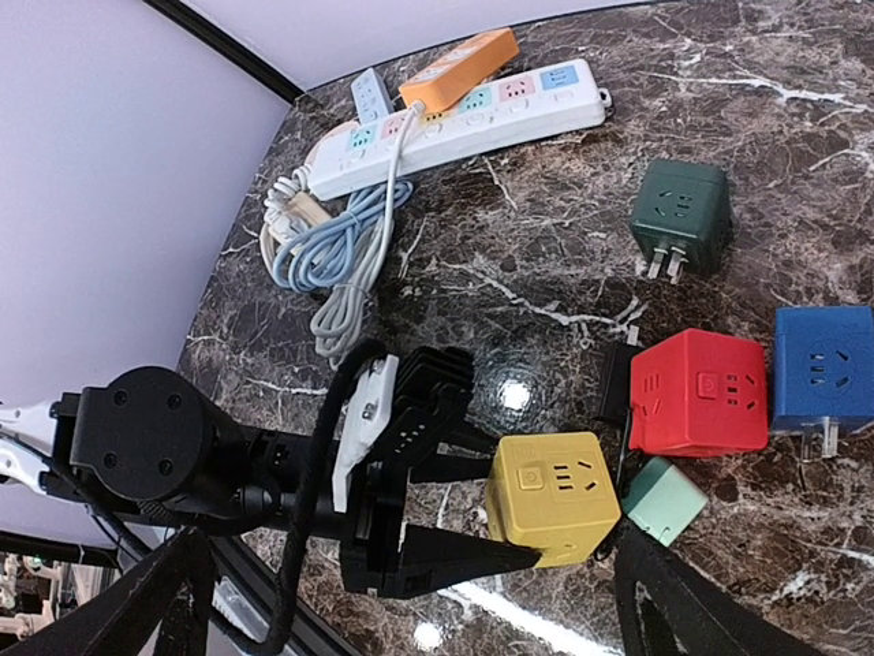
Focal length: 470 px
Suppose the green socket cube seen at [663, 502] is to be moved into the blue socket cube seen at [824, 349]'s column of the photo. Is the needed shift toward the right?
yes
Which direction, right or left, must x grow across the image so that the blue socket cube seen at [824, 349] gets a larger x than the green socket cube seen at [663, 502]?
right
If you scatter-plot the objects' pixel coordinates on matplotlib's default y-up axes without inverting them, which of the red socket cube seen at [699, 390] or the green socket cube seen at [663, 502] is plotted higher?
the green socket cube
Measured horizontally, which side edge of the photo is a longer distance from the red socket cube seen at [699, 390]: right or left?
left
